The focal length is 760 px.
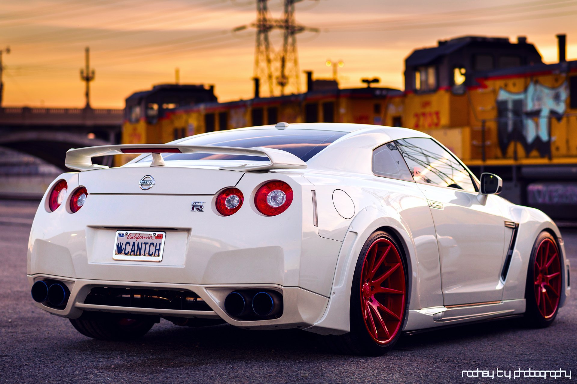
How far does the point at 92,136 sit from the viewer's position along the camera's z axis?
214 feet

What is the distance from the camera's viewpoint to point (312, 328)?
3814 mm

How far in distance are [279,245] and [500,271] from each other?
221 centimetres

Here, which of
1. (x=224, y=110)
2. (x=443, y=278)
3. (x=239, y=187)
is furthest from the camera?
(x=224, y=110)

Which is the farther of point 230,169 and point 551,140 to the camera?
point 551,140

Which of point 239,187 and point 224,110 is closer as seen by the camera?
point 239,187

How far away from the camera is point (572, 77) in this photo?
54.2 ft

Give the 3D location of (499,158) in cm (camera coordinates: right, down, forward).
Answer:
(490, -78, 1767)

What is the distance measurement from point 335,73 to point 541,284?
70567mm

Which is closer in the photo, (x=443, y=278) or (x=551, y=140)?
(x=443, y=278)

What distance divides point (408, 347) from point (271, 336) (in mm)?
873

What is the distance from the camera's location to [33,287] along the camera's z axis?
4.27m

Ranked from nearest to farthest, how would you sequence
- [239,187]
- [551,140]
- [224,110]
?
[239,187] → [551,140] → [224,110]

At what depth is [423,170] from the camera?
16.4 feet

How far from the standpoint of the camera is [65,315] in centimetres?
421

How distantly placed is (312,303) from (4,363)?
5.52 feet

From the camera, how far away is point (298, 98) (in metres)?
22.7

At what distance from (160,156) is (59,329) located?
1.83m

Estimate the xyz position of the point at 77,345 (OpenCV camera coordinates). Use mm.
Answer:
(-1277, 932, 4609)

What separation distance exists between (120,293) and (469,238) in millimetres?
2276

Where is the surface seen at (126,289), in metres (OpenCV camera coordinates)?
(-0.85, 0.51, 3.99)

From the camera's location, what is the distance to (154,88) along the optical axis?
96.8 feet

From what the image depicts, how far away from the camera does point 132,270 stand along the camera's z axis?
3902mm
